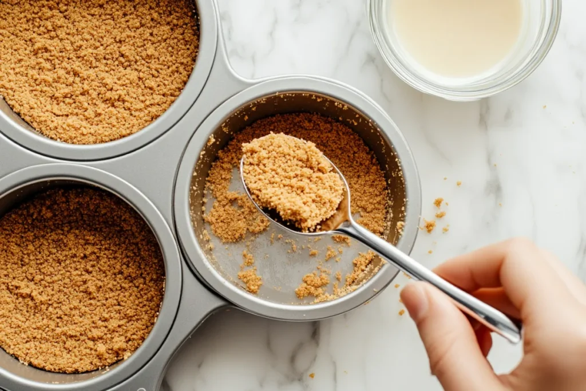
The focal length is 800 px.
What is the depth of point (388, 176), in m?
0.37
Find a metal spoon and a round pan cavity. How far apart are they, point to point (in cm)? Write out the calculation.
Metal spoon: pixel (399, 262), depth ~ 32.6 cm
Round pan cavity: pixel (291, 103), depth ~ 37.1 cm
Difference across the image ~ 8.2 cm
Depth difference = 37.1 - 32.6 = 4.5 cm
Total distance = sqrt(difference across the image**2 + depth difference**2) = sqrt(8.2**2 + 4.5**2) = 9.4 cm
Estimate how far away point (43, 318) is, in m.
0.37
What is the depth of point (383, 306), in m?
0.39
